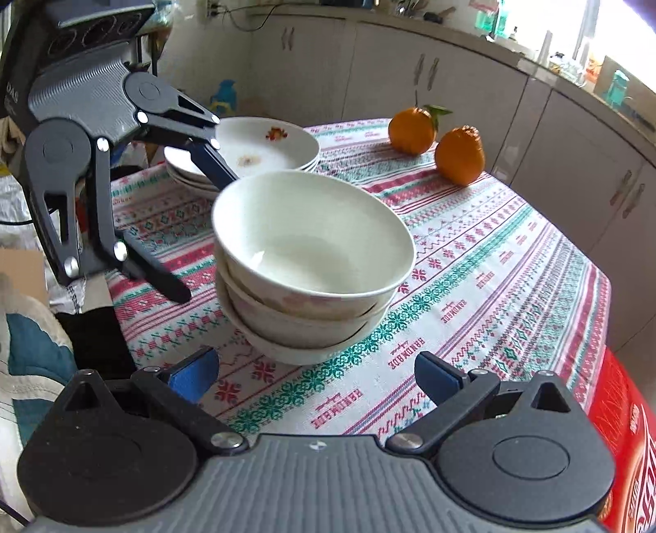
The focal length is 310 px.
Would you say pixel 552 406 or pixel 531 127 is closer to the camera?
pixel 552 406

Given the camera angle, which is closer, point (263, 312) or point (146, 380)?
point (146, 380)

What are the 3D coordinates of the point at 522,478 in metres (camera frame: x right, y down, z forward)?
(0.036, 0.035, 0.037)

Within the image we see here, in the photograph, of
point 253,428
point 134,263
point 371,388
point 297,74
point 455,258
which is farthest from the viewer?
point 297,74

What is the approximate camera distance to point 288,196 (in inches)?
7.68

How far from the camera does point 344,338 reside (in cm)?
16.3

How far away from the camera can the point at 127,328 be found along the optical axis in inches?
7.82

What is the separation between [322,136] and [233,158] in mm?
168

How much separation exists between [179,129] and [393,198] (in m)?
0.266

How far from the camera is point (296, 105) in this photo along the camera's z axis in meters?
1.472

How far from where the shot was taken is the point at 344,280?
0.654 ft

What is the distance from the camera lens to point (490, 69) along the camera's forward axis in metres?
0.706

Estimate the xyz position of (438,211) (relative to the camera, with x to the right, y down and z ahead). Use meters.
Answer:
(0.153, -0.090, 0.360)

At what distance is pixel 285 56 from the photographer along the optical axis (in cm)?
132.3

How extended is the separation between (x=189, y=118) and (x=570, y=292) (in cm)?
46.1

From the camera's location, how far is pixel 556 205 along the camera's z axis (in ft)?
2.523

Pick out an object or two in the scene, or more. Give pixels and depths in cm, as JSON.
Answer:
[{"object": "desk", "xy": [492, 263], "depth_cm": 31.2}]

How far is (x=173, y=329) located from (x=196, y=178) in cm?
15.2
